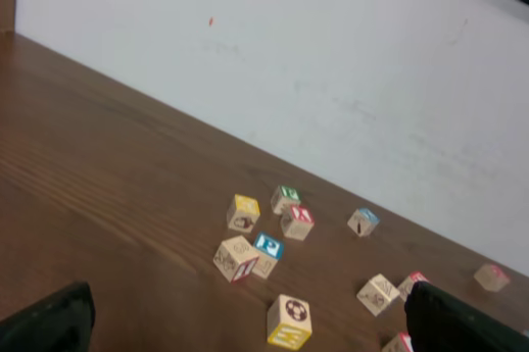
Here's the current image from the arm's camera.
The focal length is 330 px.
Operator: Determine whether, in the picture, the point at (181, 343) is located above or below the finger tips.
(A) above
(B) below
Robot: (B) below
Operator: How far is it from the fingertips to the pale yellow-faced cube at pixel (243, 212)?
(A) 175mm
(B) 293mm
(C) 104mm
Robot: (B) 293mm
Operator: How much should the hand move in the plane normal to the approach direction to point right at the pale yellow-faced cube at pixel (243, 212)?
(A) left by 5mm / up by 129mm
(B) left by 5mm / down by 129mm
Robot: (B) left by 5mm / down by 129mm
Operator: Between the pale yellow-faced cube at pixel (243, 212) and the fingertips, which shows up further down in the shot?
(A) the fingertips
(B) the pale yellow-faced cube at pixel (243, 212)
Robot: (A) the fingertips
